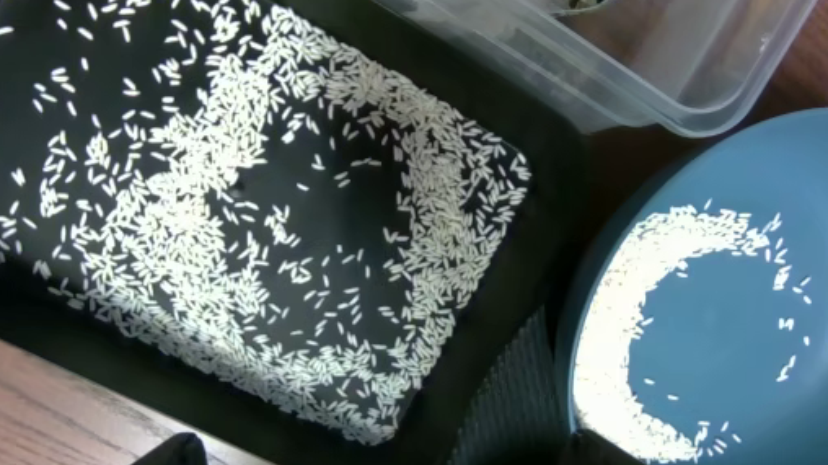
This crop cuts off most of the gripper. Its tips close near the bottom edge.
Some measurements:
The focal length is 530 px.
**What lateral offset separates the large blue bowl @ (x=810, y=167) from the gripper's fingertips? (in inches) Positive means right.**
+7.6

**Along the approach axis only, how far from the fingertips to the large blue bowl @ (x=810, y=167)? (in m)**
0.165

